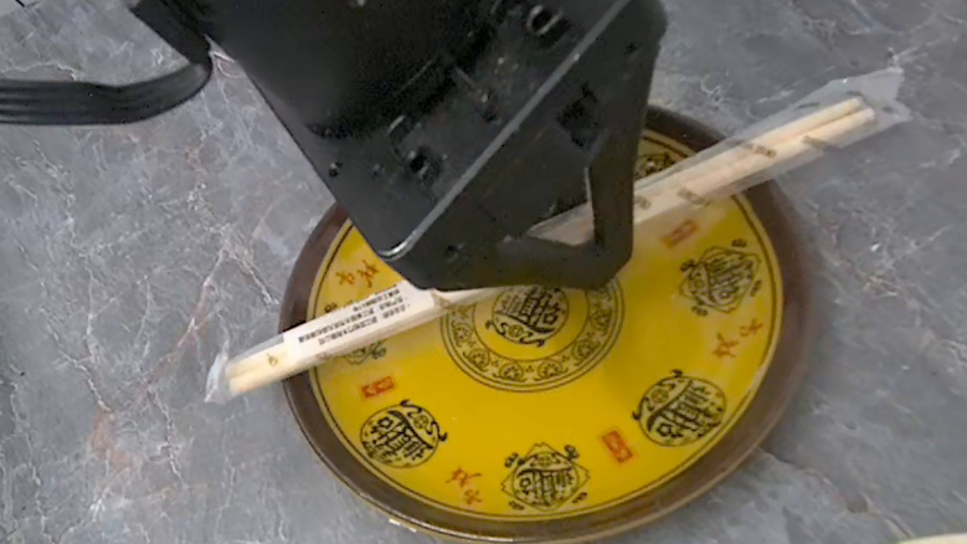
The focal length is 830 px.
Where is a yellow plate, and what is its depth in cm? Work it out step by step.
Position in the image: (570, 409)
Endpoints: (363, 494), (808, 308)
Apparent size = √((808 - 363)² + (494 - 308)²) = 482 px
Physical size ≈ 12.6 cm
Depth = focal length · physical size / apparent size = 830 · 12.6 / 482 = 21.7 cm
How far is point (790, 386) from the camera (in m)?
0.205
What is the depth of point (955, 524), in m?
0.194
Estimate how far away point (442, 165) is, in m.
0.154
